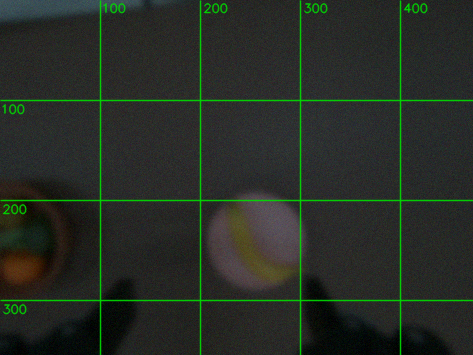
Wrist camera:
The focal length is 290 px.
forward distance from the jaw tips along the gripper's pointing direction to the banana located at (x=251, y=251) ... 388 mm
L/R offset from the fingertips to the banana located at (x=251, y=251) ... Right 41 mm
